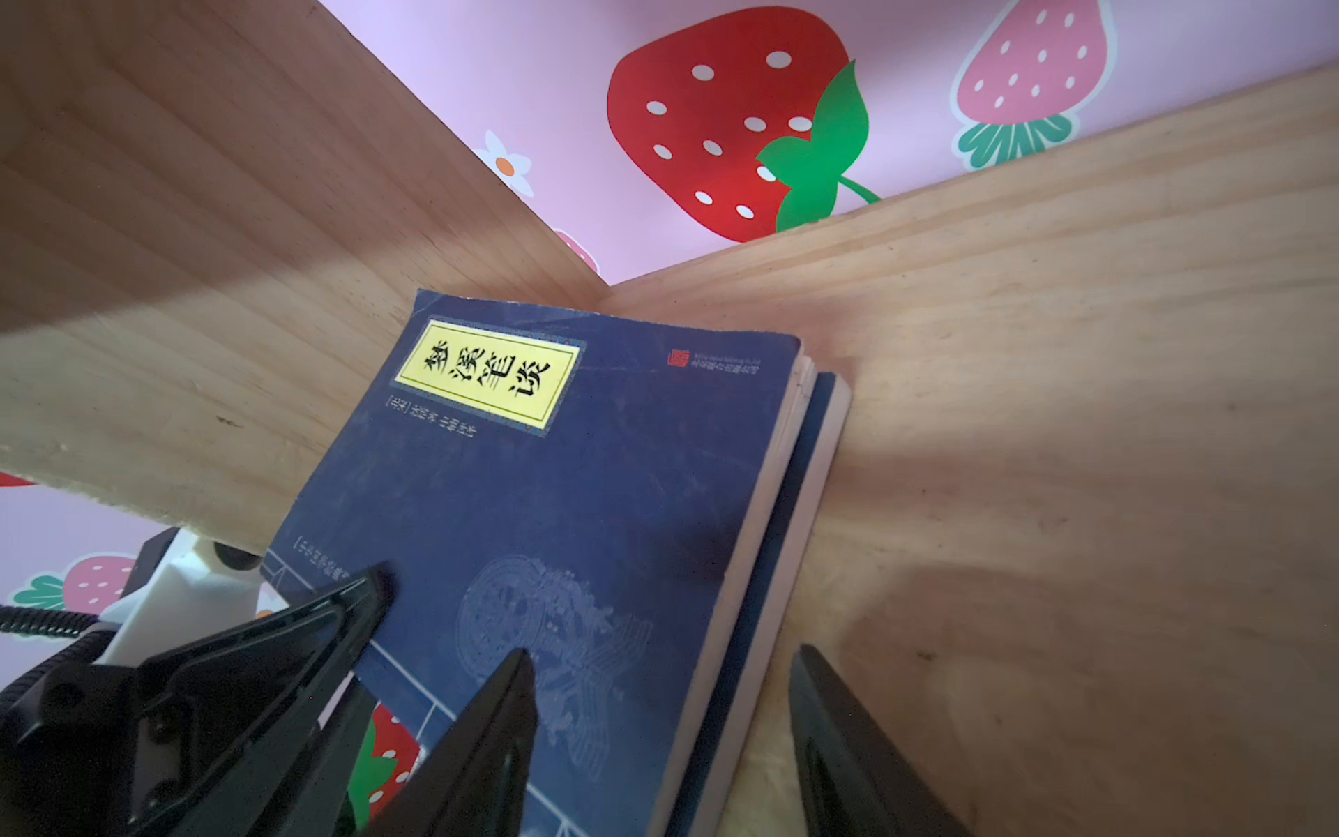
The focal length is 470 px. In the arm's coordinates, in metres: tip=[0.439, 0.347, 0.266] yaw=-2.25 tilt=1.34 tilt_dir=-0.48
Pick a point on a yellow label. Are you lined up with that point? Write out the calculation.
Yellow label: pixel (490, 374)
Where the gripper would land, going straight down: (703, 697)
Error right in the picture ≈ -0.058 m
Error up in the picture ≈ 0.106 m
Picture right, in the arm's axes = (cos(yaw), sin(yaw)) = (cos(-2.25), sin(-2.25)) = (-0.628, -0.778)
Picture up, in the arm's axes = (-sin(yaw), cos(yaw)) = (0.778, -0.628)
Move = error right × picture right + error up × picture up = -0.058 × (-0.628, -0.778) + 0.106 × (0.778, -0.628) = (0.119, -0.021) m
New position = tip + move = (0.439, 0.347) + (0.119, -0.021) = (0.558, 0.326) m
Length of the move = √(0.119² + (-0.021)²) = 0.121 m
Lined up (within 0.02 m)? 0.121 ≥ 0.02, so no
